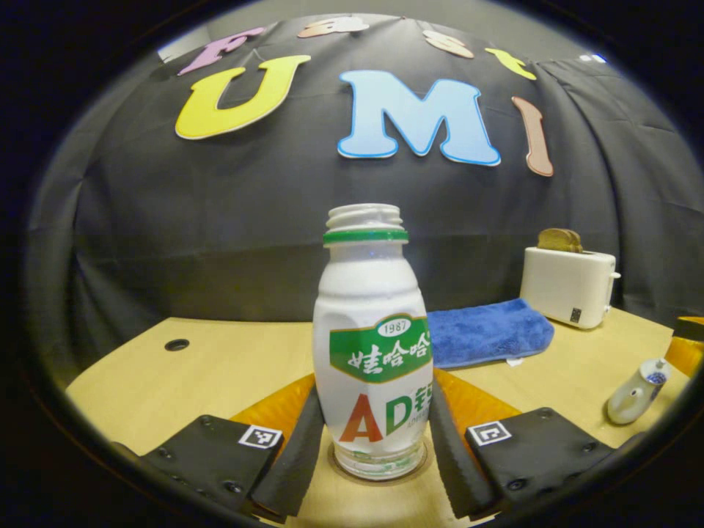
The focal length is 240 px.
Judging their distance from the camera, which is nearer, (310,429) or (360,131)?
(310,429)

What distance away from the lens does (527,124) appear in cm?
39.5

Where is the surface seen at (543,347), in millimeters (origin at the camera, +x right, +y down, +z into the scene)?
(284, 143, 243)

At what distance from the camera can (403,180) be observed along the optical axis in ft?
1.328

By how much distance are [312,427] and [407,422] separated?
0.045 m

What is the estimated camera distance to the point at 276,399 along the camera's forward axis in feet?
0.313

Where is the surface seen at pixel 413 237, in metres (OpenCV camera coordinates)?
(0.114, -0.058, 0.427)

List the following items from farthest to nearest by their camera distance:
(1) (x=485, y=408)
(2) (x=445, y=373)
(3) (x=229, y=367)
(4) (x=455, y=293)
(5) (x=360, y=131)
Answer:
1. (4) (x=455, y=293)
2. (5) (x=360, y=131)
3. (3) (x=229, y=367)
4. (2) (x=445, y=373)
5. (1) (x=485, y=408)

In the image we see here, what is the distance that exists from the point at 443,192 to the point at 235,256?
428 mm

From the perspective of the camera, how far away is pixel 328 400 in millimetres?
92

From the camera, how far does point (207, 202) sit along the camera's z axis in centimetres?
39.1

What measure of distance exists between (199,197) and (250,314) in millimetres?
295

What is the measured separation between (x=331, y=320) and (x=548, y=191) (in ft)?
2.158

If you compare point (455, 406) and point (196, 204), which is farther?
point (196, 204)

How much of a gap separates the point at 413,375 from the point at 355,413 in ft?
0.107

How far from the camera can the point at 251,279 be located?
1.405ft

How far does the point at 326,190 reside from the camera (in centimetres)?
40.0

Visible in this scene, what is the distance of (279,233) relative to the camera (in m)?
0.411

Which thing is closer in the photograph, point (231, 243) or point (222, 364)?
point (222, 364)

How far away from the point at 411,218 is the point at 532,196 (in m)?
0.334

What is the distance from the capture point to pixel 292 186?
39.5cm

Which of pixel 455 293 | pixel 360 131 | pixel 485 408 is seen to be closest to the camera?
pixel 485 408

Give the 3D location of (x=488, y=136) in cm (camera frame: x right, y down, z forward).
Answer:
(30.6, -33.9, 39.6)
